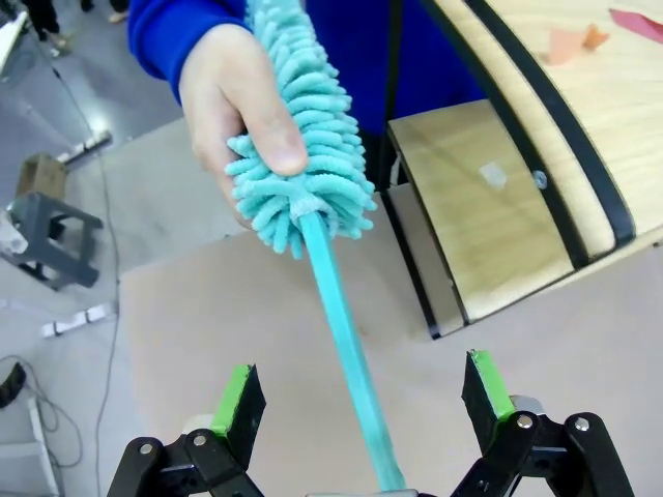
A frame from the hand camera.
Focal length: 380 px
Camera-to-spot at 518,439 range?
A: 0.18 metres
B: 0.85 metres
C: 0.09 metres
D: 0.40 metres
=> C
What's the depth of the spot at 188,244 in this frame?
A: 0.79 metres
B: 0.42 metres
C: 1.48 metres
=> C
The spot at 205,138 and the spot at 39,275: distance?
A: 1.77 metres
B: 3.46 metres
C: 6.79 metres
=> A
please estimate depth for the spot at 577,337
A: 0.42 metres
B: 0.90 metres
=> A
